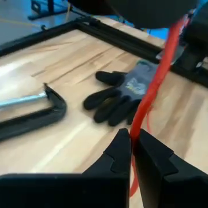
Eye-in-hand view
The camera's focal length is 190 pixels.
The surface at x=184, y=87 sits 0.45 meters from the camera.
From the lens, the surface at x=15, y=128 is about 0.29 meters away.
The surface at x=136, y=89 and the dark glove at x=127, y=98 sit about 0.04 meters from each other.
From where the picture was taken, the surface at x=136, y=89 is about 0.40 meters away.
